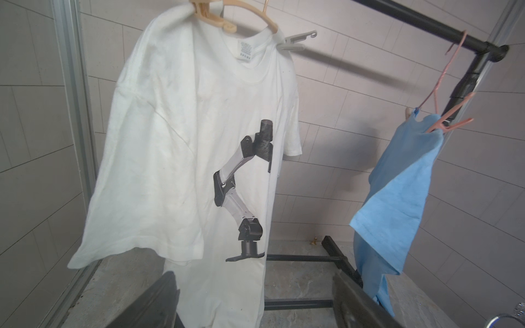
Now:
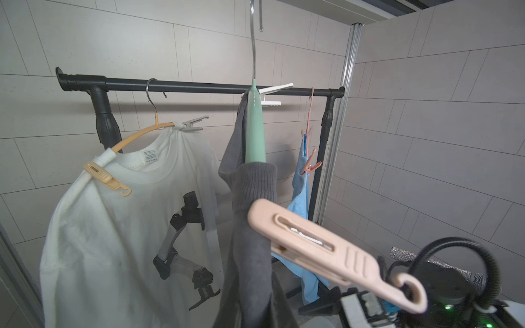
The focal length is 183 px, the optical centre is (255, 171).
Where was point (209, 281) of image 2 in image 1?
[257, 237]
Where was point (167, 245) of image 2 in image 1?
[230, 168]
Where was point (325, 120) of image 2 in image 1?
[461, 88]
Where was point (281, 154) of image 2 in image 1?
[363, 138]
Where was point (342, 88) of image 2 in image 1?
[505, 47]
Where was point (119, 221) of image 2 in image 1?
[201, 94]
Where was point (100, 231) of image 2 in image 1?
[181, 88]
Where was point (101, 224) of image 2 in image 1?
[184, 80]
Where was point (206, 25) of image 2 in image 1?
out of view
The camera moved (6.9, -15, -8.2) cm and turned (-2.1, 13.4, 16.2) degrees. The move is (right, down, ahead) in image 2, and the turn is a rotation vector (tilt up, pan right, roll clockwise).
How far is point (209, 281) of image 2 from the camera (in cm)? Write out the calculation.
Match in image 1: (257, 237)
Lens distortion: small, but non-square pixels can throw off triangulation
Depth ≈ 50.9 cm
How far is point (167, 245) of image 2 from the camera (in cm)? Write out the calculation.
Match in image 1: (230, 168)
Lens distortion: small, but non-square pixels can throw off triangulation
Depth ≈ 41.5 cm
